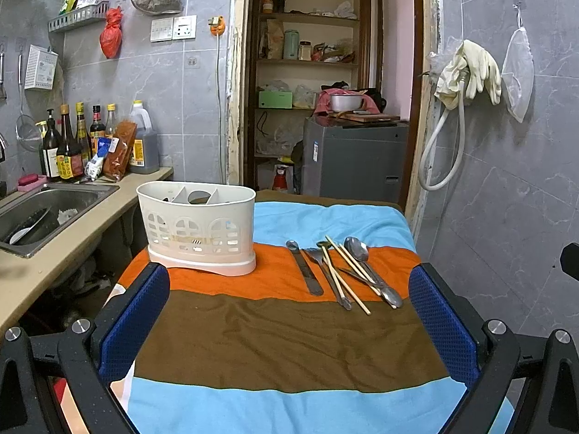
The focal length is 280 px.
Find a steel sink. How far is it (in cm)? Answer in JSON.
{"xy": [46, 210], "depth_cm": 54.9}
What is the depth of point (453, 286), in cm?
89.9
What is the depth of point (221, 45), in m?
0.86
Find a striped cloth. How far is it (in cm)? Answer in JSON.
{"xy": [285, 417], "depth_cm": 19.7}
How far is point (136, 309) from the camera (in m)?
0.08
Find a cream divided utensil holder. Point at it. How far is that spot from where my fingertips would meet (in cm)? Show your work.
Where the fingertips would meet: at (286, 258), depth: about 13.1 cm
Cream divided utensil holder: at (198, 228), depth: about 39.0 cm
Forward = object depth - fingertip depth = 39.0 - 13.1 = 25.9 cm
Right of the fingertips: about -12.7 cm
Down from the fingertips: about 2.9 cm
Total distance = sqrt(forward^2 + right^2 + down^2) = sqrt(25.9^2 + (-12.7)^2 + 2.9^2) = 29.0 cm
